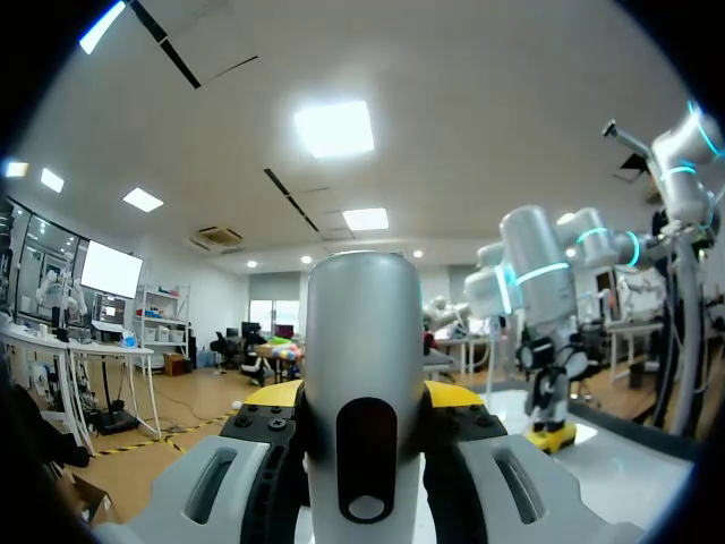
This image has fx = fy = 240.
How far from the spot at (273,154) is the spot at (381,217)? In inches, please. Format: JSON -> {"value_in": 72.2}
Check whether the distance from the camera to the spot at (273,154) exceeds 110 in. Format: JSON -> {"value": false}
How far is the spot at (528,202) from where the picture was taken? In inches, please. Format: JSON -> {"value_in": 108.3}
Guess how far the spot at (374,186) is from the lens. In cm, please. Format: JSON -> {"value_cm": 269.6}
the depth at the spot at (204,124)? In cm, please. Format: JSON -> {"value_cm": 140.3}
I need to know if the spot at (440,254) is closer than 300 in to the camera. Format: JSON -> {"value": true}
